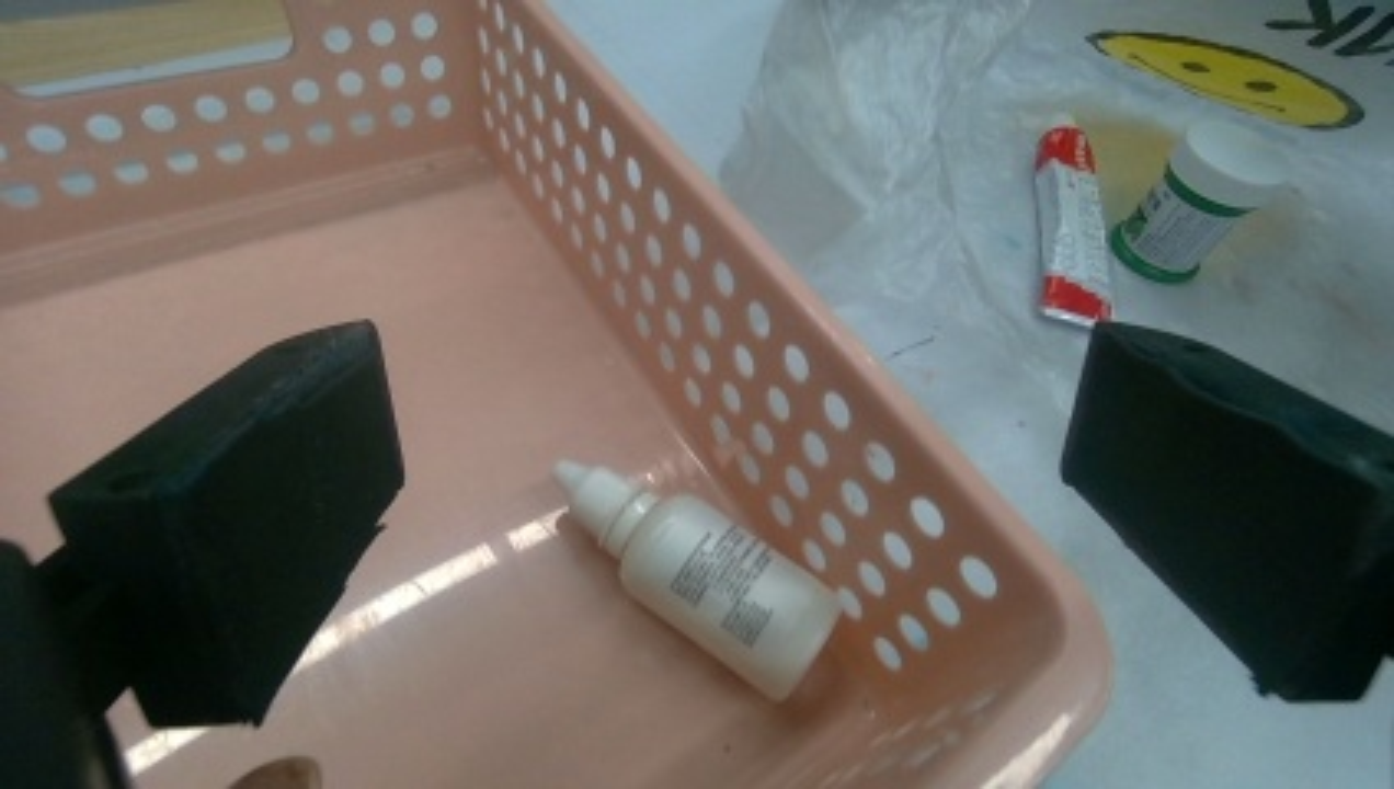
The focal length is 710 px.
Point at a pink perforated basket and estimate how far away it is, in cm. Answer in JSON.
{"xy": [419, 179], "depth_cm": 28.1}
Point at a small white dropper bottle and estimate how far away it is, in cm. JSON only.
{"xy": [741, 599], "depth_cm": 16.9}
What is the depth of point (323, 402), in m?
0.072
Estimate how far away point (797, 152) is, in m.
0.319
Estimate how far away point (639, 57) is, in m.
0.356
